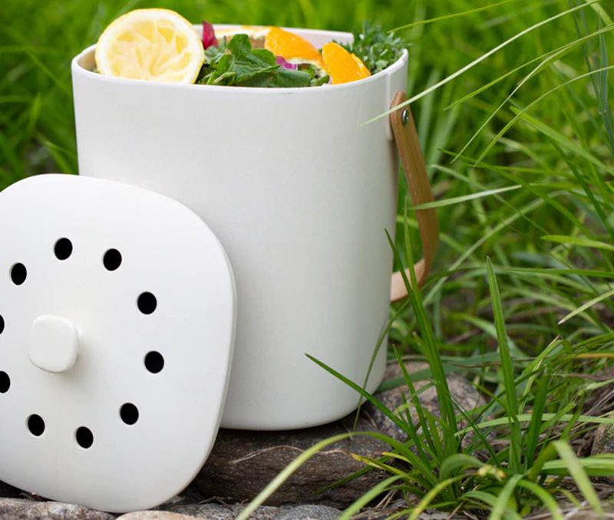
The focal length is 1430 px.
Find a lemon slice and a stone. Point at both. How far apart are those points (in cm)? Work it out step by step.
Lemon slice: pixel (150, 47), depth ≈ 84.5 cm
Stone: pixel (323, 468), depth ≈ 85.5 cm
Gap in the image plane ≈ 27.0 cm
Depth gap = 85.5 - 84.5 = 1.0 cm
Straight-line distance = √(gap in the image plane² + depth gap²) = √(27.0² + 1.0²) = 27.0 cm
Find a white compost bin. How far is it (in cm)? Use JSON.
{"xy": [272, 216], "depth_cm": 81.5}
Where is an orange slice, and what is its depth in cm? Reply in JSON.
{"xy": [292, 47], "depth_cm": 87.8}
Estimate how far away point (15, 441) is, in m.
0.830
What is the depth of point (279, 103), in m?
0.792
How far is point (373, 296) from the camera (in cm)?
88.0
